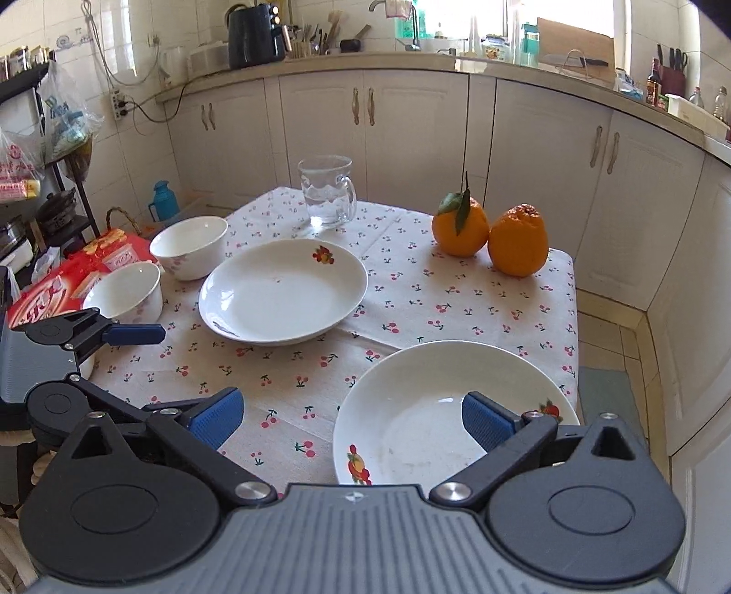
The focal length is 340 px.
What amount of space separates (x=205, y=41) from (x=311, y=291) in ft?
6.638

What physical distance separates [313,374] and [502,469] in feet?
0.819

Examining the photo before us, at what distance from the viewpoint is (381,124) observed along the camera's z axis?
1080 mm

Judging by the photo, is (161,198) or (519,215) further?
(161,198)

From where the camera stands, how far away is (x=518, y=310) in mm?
359

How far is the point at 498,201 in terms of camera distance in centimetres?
105.9

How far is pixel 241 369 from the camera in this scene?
30.9 centimetres

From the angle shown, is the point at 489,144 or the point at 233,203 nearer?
the point at 489,144

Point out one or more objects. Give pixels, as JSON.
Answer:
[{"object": "red snack packet", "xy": [60, 293]}]

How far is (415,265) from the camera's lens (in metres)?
0.430

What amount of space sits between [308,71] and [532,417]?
4.442 feet

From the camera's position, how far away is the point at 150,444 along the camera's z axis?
78 mm

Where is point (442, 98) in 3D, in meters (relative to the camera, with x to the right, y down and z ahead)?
(0.289, -0.703, 0.920)

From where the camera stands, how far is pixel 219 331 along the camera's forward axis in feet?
0.986

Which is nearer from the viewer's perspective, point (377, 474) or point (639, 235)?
point (377, 474)

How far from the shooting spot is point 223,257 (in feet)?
1.413

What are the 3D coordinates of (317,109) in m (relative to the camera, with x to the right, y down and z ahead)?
(-0.140, -0.789, 1.140)

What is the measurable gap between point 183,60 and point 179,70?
0.199 feet
